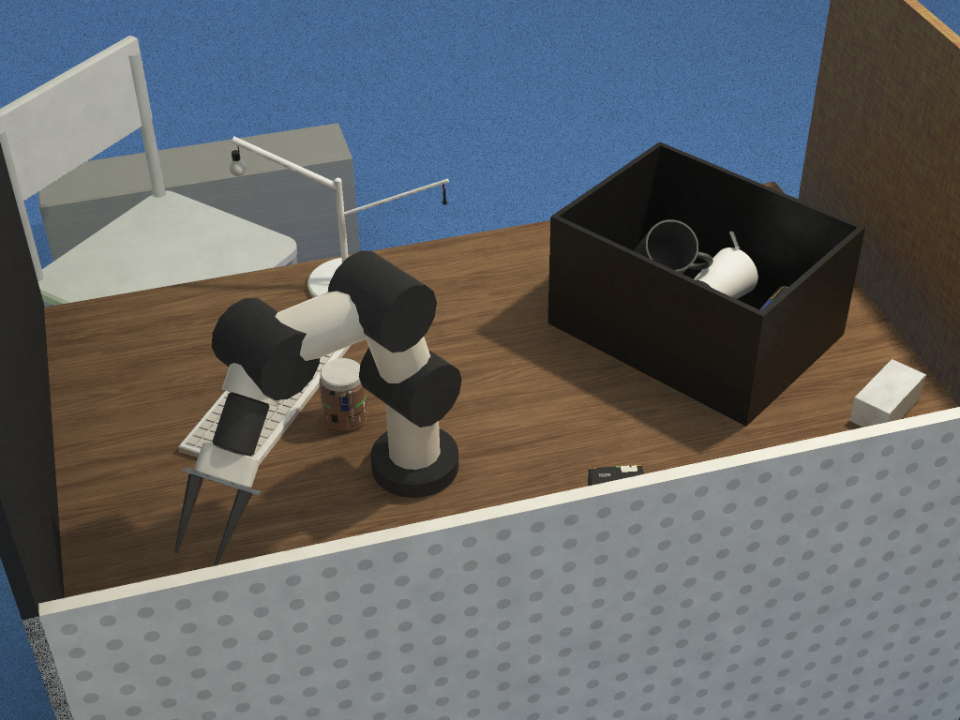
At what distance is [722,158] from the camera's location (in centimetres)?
415.9

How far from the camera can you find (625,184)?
2.37m

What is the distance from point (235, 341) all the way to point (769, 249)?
97.4 cm

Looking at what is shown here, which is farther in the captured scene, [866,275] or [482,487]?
[866,275]

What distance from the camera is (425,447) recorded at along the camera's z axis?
6.705ft

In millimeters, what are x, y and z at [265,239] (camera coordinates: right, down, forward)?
(-472, -266, 3070)

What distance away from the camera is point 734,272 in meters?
2.28

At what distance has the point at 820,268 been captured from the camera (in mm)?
2135

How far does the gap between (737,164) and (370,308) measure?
2538 millimetres

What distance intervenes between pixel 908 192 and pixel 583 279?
0.59 metres

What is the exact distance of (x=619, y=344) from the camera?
7.501 feet

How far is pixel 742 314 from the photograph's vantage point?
6.772 feet

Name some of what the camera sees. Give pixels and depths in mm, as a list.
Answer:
- bulb (236, 164): 2320 mm
- mug (673, 247): 2326 mm

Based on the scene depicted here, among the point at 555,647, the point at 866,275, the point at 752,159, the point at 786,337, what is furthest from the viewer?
the point at 752,159

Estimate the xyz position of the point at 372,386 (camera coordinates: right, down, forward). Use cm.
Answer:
(-15.3, 3.8, 198.8)

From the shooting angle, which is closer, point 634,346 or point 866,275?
point 634,346

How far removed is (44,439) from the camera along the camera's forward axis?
6.747 ft

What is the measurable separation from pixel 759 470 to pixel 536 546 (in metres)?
0.32
